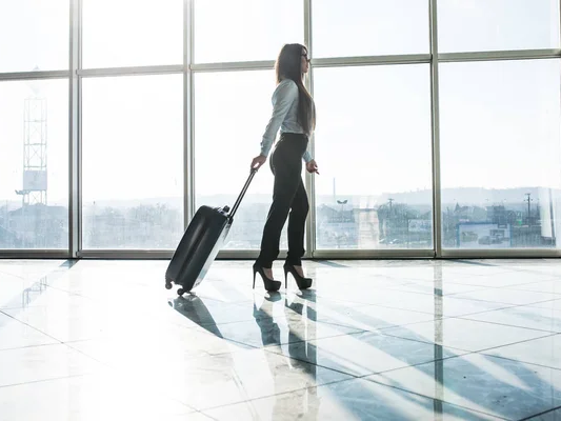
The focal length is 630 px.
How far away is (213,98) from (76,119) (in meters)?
1.36

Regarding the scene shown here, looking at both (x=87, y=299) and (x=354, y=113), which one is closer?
(x=87, y=299)

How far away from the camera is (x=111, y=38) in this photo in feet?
20.0

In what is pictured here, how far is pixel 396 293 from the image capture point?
3207 mm

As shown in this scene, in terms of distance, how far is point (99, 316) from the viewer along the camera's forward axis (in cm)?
257

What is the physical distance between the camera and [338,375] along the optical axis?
157 cm

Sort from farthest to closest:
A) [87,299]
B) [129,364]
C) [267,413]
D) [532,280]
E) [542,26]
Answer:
[542,26], [532,280], [87,299], [129,364], [267,413]

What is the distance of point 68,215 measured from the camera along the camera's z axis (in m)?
6.07

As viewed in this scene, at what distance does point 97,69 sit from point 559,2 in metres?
4.26

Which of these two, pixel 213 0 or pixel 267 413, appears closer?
pixel 267 413

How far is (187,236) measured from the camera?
125 inches

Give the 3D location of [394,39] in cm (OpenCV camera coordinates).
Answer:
(102, -154, 567)

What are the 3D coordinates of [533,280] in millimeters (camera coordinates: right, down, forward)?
(1496, 415, 3711)

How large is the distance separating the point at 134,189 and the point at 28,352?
4302mm

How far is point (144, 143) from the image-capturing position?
6078 millimetres

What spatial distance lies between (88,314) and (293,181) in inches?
49.3

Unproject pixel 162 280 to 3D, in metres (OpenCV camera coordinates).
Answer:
(-0.74, 0.44, 3.96)

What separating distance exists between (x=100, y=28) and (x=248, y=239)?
2.49 metres

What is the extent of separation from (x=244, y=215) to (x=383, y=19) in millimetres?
2191

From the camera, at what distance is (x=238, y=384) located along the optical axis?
1.50 metres

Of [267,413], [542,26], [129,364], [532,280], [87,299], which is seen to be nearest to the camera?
[267,413]

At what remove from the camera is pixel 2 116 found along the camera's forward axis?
20.8 feet
